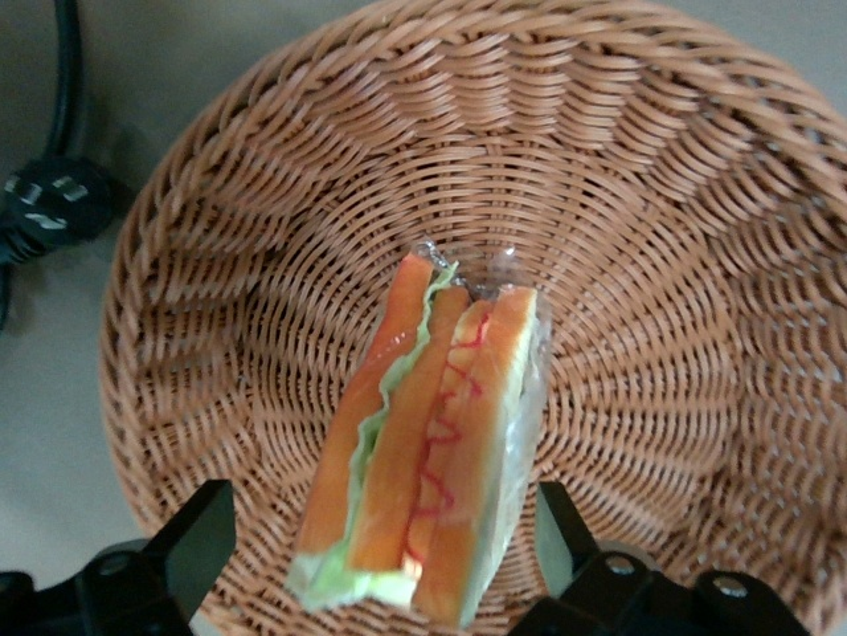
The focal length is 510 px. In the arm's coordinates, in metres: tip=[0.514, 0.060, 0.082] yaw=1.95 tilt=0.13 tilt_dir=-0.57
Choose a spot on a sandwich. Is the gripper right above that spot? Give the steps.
Sandwich: pixel (424, 451)
Going straight down, the gripper lands at: (389, 489)
Gap right in the picture ≈ 0.014 m
Gap up in the picture ≈ 0.028 m
Picture right, in the arm's axes = (cos(yaw), sin(yaw)) = (cos(1.95), sin(1.95)) = (-0.370, 0.929)
Picture up, in the arm's axes = (-sin(yaw), cos(yaw)) = (-0.929, -0.370)
Move = gap right * picture right + gap up * picture up = 0.014 * (-0.370, 0.929) + 0.028 * (-0.929, -0.370) = (-0.031, 0.003) m
Target = tip + move = (0.514, 0.060) + (-0.031, 0.003) = (0.483, 0.063) m
Length of the move = sqrt((-0.031)^2 + 0.003^2) = 0.031 m
Lined up (within 0.02 m)? 0.031 >= 0.02, so no
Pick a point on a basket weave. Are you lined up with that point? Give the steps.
Basket weave: pixel (635, 224)
Going straight down, the gripper lands at: (389, 489)
Gap right in the picture ≈ 0.088 m
Gap up in the picture ≈ 0.079 m
Picture right, in the arm's axes = (cos(yaw), sin(yaw)) = (cos(1.95), sin(1.95)) = (-0.370, 0.929)
Picture up, in the arm's axes = (-sin(yaw), cos(yaw)) = (-0.929, -0.370)
Move = gap right * picture right + gap up * picture up = 0.088 * (-0.370, 0.929) + 0.079 * (-0.929, -0.370) = (-0.106, 0.053) m
Target = tip + move = (0.514, 0.060) + (-0.106, 0.053) = (0.408, 0.113) m
Length of the move = sqrt((-0.106)^2 + 0.053^2) = 0.119 m
Lined up (within 0.02 m)? 0.119 >= 0.02, so no
